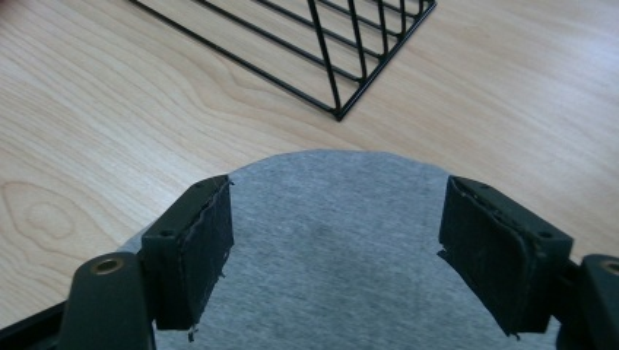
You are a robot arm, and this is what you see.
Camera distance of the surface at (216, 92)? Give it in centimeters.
19.2 centimetres.
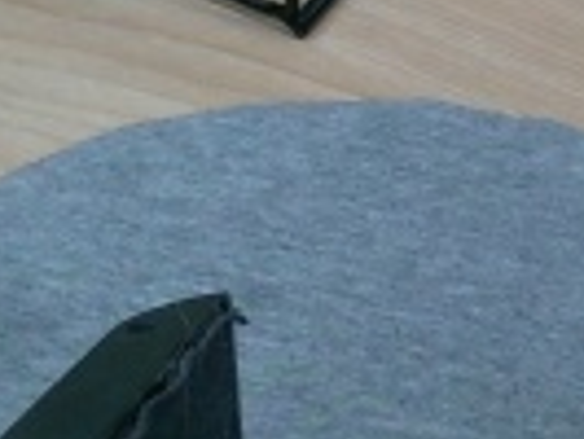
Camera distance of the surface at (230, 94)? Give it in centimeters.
21.1 centimetres.
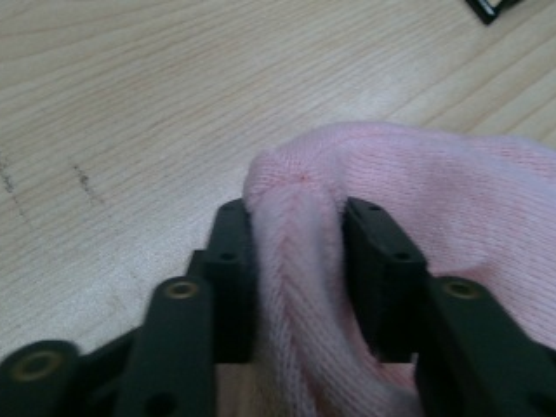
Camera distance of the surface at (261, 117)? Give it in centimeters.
13.4 centimetres.
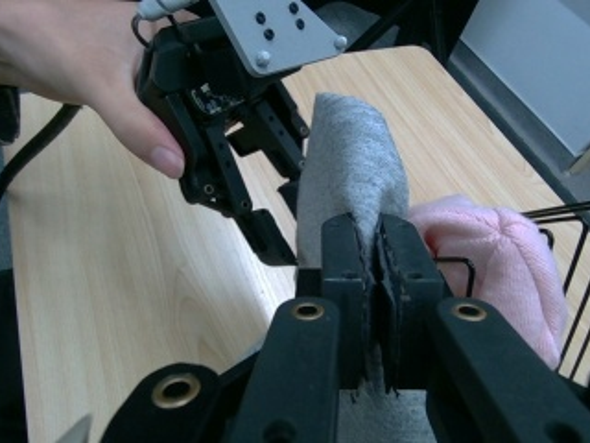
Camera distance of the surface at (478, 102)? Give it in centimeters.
159.2 centimetres.
